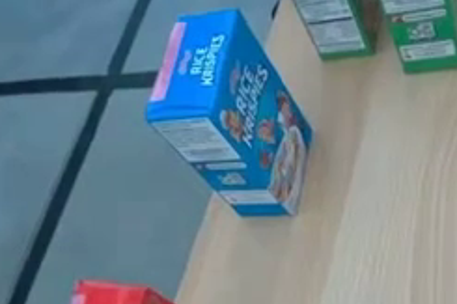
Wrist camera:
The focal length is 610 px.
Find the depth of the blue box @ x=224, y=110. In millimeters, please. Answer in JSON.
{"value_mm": 328}
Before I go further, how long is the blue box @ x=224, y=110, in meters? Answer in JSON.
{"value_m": 0.133}
